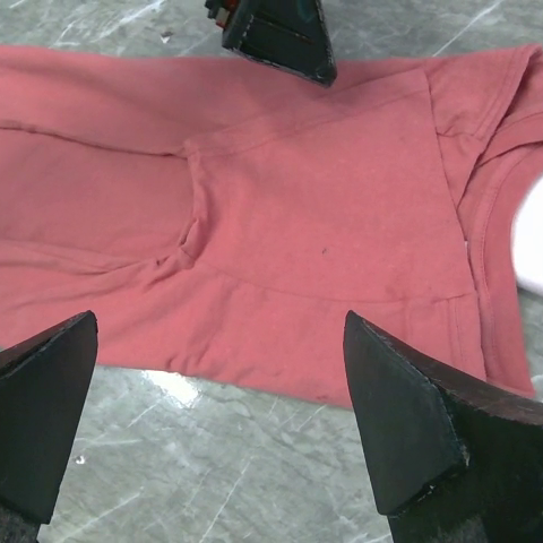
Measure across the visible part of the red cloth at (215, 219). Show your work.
Physical span ≈ 27.7 cm
Opposite edges: (214, 379), (217, 59)
Span in pixels = √((217 - 214)² + (379 - 59)²) = 320 px
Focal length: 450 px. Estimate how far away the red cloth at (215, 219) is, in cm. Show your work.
Depth = focal length × physical span / span in pixels = 450 × 27.7 / 320 = 39.0 cm
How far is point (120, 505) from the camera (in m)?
0.346
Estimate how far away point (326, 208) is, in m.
0.341
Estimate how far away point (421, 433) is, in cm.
8.6
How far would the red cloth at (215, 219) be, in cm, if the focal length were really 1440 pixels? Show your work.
Depth = focal length × physical span / span in pixels = 1440 × 27.7 / 320 = 124.7 cm
